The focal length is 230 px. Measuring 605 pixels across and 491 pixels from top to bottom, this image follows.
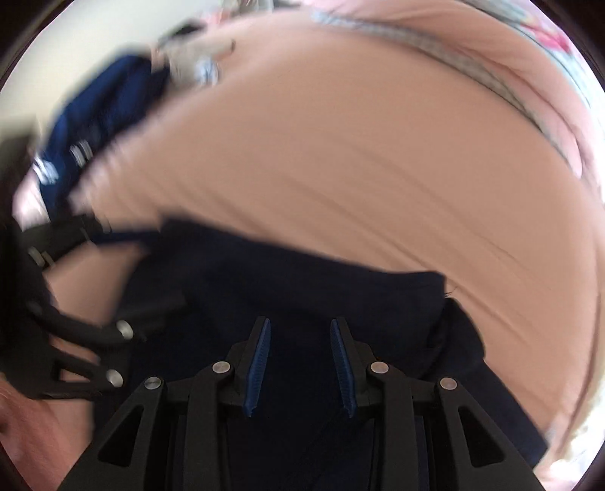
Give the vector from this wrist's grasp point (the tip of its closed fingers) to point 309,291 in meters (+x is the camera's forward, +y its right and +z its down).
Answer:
(0.017, 0.003, -0.017)

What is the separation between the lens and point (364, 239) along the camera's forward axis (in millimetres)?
166

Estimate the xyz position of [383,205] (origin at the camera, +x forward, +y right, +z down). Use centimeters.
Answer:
(17.5, 6.4, -4.4)

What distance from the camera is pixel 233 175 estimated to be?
0.195 m

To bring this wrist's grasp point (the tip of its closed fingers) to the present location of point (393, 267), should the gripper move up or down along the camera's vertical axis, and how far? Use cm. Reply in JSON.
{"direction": "up", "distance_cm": 3.1}

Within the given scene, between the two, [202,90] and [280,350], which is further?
[202,90]

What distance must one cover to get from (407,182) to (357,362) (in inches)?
6.45

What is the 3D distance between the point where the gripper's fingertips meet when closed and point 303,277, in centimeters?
3.3

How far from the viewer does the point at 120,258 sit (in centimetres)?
17.4

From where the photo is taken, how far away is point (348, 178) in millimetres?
186

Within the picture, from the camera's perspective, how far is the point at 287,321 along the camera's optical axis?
142 mm

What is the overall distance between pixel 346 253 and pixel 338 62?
34.1cm

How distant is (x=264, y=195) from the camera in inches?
7.25

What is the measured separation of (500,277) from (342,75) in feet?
1.066

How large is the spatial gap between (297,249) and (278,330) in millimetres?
59

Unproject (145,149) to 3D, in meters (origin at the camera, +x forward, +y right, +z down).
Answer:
(0.225, -0.203, -0.142)

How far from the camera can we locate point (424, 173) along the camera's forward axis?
0.185 metres

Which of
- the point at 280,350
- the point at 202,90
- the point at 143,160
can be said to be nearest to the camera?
the point at 280,350

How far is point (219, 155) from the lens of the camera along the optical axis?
0.206 metres

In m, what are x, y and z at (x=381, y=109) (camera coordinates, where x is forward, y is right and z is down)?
(0.223, 0.092, -0.178)

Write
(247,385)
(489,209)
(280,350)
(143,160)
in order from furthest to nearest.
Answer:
(143,160) > (489,209) > (280,350) > (247,385)

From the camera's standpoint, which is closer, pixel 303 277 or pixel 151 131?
pixel 303 277

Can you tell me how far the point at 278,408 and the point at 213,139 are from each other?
0.845 ft

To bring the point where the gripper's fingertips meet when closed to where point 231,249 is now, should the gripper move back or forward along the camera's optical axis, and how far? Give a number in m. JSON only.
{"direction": "forward", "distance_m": 0.037}

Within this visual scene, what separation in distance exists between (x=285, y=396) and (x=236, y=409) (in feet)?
0.273

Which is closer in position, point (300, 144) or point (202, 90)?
point (300, 144)

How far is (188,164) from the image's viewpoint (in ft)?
0.675
